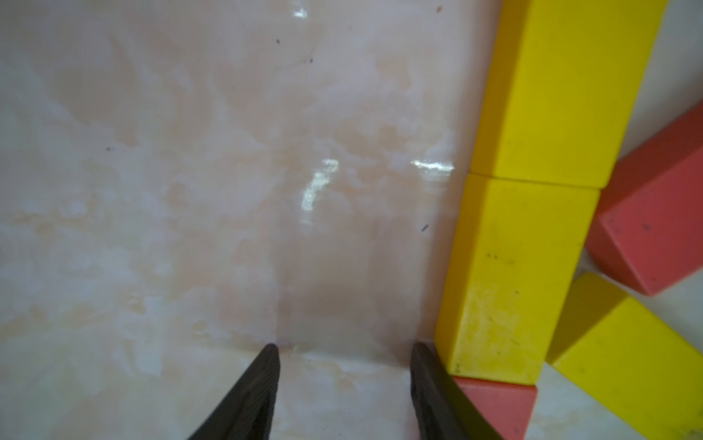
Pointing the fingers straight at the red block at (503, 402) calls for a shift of 5 cm to the right and 0 cm down.
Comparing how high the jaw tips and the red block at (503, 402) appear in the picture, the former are higher.
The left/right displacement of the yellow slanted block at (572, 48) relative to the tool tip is 5 cm to the right.
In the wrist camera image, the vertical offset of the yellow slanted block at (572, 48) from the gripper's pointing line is 9 cm up.
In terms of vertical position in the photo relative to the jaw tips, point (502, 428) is further down.
